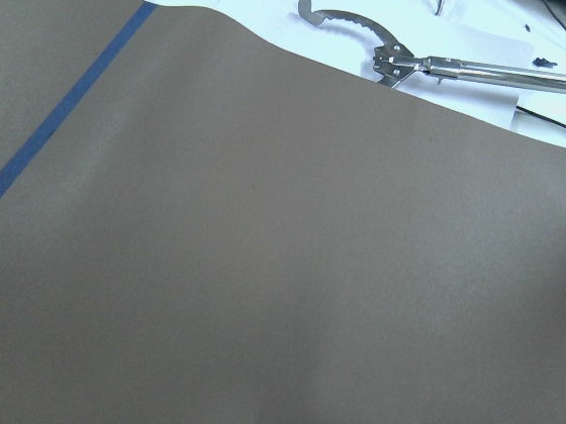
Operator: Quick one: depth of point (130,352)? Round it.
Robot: 22cm, roughly.
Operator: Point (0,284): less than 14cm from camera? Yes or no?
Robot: no
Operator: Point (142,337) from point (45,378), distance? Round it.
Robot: 4cm or so.
